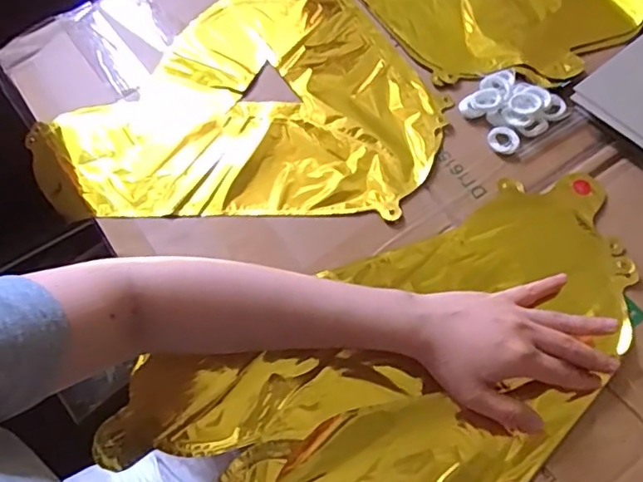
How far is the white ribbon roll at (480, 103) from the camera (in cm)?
54.1
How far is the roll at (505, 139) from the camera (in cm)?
52.5
